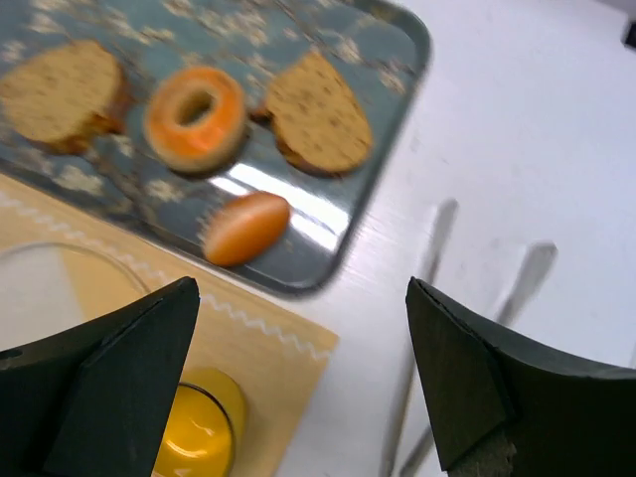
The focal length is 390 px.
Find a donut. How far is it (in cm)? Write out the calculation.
Location: (195, 119)
Edge pixels: (195, 67), (195, 172)
Size in pixels = 172 - 67 = 105 px
Real size ≈ 9.3 cm
Distance = focal length * real size / size in pixels = 390 * 9.3 / 105 = 34.5 cm
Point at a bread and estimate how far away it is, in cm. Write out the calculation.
Location: (67, 96)
Edge pixels: (14, 126), (122, 72)
Size in pixels = sqrt((122 - 14)^2 + (126 - 72)^2) = 121 px
Real size ≈ 10.8 cm
Distance = focal length * real size / size in pixels = 390 * 10.8 / 121 = 34.8 cm
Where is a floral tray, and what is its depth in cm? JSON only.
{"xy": [376, 44], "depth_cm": 39.2}
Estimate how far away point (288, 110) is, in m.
0.35
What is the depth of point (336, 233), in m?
0.37
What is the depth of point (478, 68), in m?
0.40
